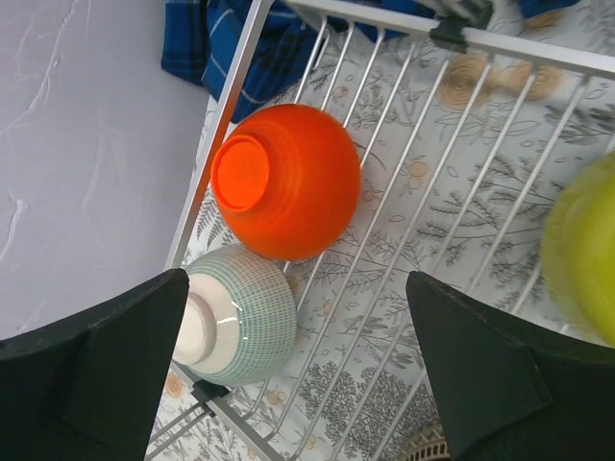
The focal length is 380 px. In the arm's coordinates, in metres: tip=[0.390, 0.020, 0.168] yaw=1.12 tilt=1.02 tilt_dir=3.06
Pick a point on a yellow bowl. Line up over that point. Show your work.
Yellow bowl: at (578, 254)
Spot straight below the gripper: (402, 266)
Error right in the picture ≈ 0.099 m
Error up in the picture ≈ 0.010 m
Picture right, in the arm's axes = (cos(yaw), sin(yaw)) = (cos(1.12), sin(1.12)) = (0.436, 0.900)
Picture up, in the arm's axes = (-sin(yaw), cos(yaw)) = (-0.900, 0.436)
Move = error right × picture right + error up × picture up = 0.099 × (0.436, 0.900) + 0.010 × (-0.900, 0.436) = (0.034, 0.093) m
New position = tip + move = (0.390, 0.020) + (0.034, 0.093) = (0.424, 0.113) m
Length of the move = √(0.034² + 0.093²) = 0.099 m
Lined up already (within 0.02 m)? 0.099 ≥ 0.02, so no
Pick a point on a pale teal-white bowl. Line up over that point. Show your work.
Pale teal-white bowl: at (237, 331)
Spot straight below the gripper: (402, 266)
Error right in the picture ≈ -0.087 m
Error up in the picture ≈ -0.042 m
Picture right, in the arm's axes = (cos(yaw), sin(yaw)) = (cos(1.12), sin(1.12)) = (0.436, 0.900)
Picture up, in the arm's axes = (-sin(yaw), cos(yaw)) = (-0.900, 0.436)
Move = error right × picture right + error up × picture up = -0.087 × (0.436, 0.900) + (-0.042) × (-0.900, 0.436) = (0.000, -0.097) m
New position = tip + move = (0.390, 0.020) + (0.000, -0.097) = (0.390, -0.077) m
Length of the move = √(0.000² + (-0.097)²) = 0.097 m
Lined up already (within 0.02 m)? 0.097 ≥ 0.02, so no
